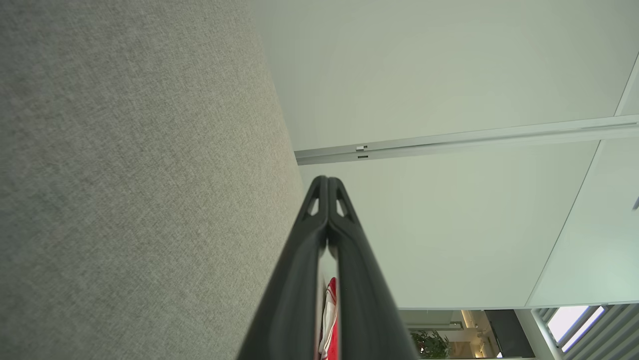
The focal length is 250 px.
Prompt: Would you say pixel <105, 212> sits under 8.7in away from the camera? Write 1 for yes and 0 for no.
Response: 1

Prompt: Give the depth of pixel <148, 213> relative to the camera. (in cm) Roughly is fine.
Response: 15cm.

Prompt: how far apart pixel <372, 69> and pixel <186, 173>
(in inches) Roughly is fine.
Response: 25in.

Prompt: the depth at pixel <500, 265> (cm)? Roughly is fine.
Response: 109cm.

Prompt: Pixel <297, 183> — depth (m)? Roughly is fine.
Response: 0.45m.

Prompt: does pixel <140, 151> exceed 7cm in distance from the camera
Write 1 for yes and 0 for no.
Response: 1

